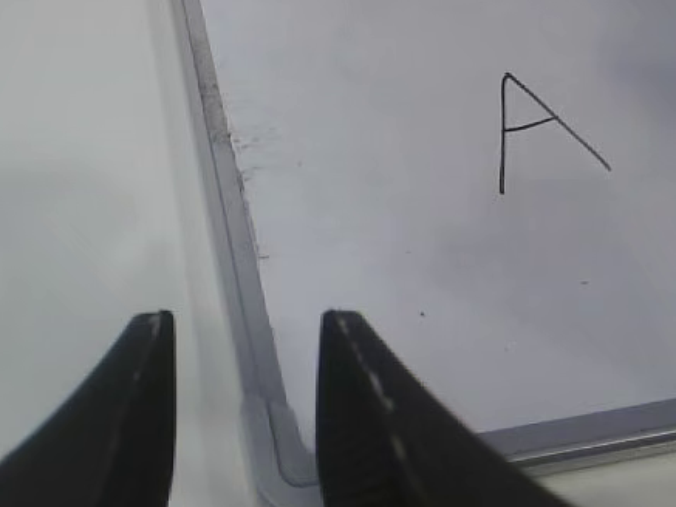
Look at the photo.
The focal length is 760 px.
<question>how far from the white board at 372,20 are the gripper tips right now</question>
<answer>37.5 cm.</answer>
